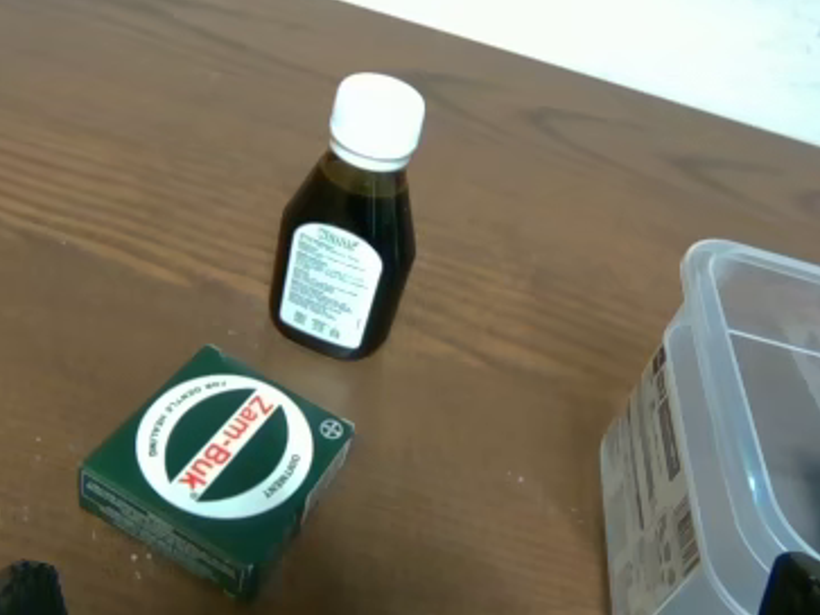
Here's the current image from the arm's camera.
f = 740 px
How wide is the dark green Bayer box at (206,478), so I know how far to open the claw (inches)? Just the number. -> 2.5
